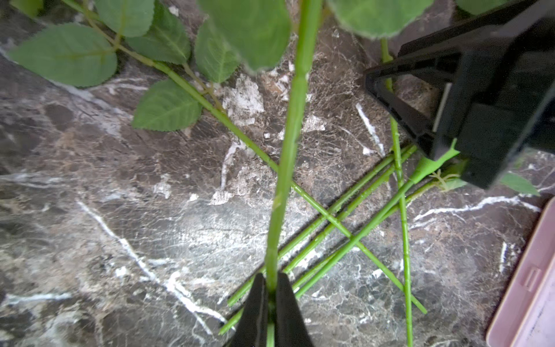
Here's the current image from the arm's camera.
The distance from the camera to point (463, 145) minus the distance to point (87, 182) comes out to -45 mm.
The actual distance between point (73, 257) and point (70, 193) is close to 49 mm.
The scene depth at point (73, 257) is 152 mm.
